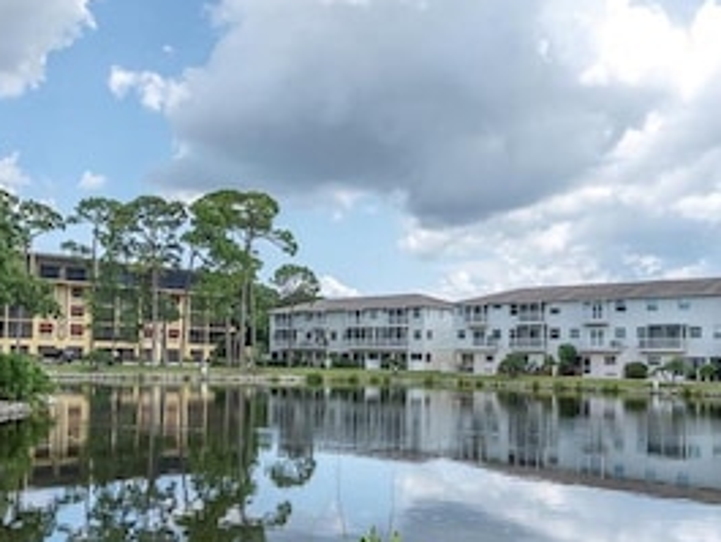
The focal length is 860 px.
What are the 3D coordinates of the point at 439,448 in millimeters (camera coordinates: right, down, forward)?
(1961, 4468, 21319)

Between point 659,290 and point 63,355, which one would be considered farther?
point 63,355

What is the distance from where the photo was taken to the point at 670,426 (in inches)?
1120

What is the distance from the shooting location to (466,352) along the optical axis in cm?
7128

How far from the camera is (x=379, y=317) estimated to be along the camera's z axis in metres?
74.8

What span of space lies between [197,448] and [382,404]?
1818cm

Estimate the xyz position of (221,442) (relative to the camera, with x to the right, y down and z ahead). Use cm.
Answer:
(-355, 440, 2150)

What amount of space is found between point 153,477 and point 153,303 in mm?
44959

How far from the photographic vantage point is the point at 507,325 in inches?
2699

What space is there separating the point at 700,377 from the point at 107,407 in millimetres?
38692

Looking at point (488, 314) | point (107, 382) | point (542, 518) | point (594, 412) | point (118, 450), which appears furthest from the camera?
point (488, 314)

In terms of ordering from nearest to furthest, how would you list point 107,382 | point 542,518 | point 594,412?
point 542,518, point 594,412, point 107,382

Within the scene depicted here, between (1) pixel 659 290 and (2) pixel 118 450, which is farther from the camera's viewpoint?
(1) pixel 659 290

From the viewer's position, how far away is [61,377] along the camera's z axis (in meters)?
50.3

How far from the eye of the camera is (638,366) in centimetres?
5692

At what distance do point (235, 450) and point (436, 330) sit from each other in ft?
174

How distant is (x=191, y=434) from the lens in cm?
2324

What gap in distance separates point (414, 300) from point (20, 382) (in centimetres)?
4838

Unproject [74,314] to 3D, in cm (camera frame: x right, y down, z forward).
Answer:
(-2550, 399, 7539)

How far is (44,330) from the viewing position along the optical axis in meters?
75.0

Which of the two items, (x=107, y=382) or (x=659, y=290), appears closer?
(x=107, y=382)

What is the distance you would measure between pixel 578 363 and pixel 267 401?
3143 cm

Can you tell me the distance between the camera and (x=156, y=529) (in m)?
11.3
